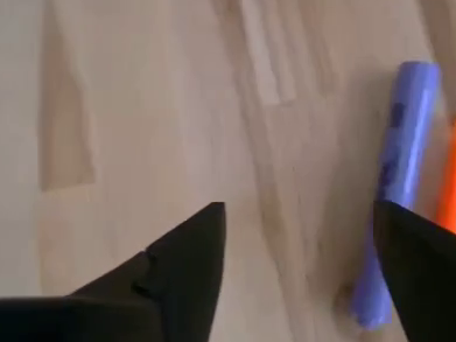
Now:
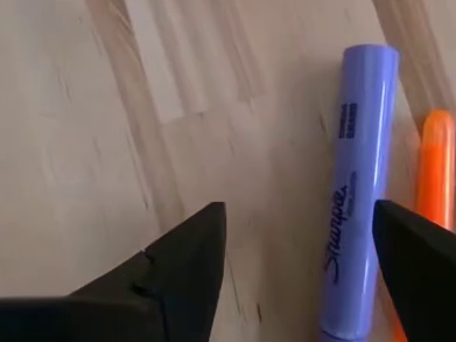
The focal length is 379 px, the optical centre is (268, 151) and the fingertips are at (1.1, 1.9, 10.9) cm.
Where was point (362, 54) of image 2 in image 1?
[412, 68]
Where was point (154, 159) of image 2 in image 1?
[256, 133]
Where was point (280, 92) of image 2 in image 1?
[349, 91]
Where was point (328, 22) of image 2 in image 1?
[389, 41]
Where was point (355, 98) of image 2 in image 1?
[403, 101]
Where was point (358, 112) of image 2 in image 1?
[405, 112]
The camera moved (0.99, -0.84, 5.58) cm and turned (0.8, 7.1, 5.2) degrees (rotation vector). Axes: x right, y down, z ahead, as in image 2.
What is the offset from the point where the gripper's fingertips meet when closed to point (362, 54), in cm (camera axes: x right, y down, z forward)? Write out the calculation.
Match in image 1: (412, 68)
Lens distortion: small
With the camera's turn undone = (412, 68) rotated by (-0.8, -7.1, -5.2) degrees = (353, 66)
Parallax in y = 66 - 54 = 12 px
Pixels from centre = 66 - 151 = -85 px
Depth = (focal length × move down - pixels from centre × move ahead) / parallax = (379 × (-0.84) - (-85) × 5.58) / 12 = (-318.36 - (-474.3)) / 12 = 155.94 / 12 = 13.0 cm
Right of the camera = (x - centre x) × depth / focal length = (362 - 268) × 13.0 / 379 = 3.2 cm
Down from the camera = (y - centre y) × depth / focal length = (54 - 151) × 13.0 / 379 = -3.3 cm
From the fingertips = (right, down, depth) - fingertips = (3.2, -3.3, 13.0) - (1.1, 1.9, 10.9) = (2.1, -5.2, 2.1) cm
Would closing now pinch that exact spot? no
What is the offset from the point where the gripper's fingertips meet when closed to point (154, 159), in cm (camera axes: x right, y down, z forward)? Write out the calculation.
Match in image 1: (256, 133)
Lens distortion: small
With the camera's turn undone = (256, 133) rotated by (-0.8, -7.1, -5.2) degrees = (207, 141)
Parallax in x = 207 - 154 = 53 px
Pixels from centre = 207 - 268 = -61 px
Depth = (focal length × move right - pixels from centre × move ahead) / parallax = (379 × 0.99 - (-61) × 5.58) / 53 = (375.21 - (-340.38)) / 53 = 715.59 / 53 = 13.5 cm
Right of the camera = (x - centre x) × depth / focal length = (154 - 268) × 13.5 / 379 = -4.1 cm
Down from the camera = (y - centre y) × depth / focal length = (159 - 151) × 13.5 / 379 = 0.3 cm
From the fingertips = (right, down, depth) - fingertips = (-4.1, 0.3, 13.5) - (1.1, 1.9, 10.9) = (-5.2, -1.6, 2.6) cm
Would closing now pinch that exact spot? no
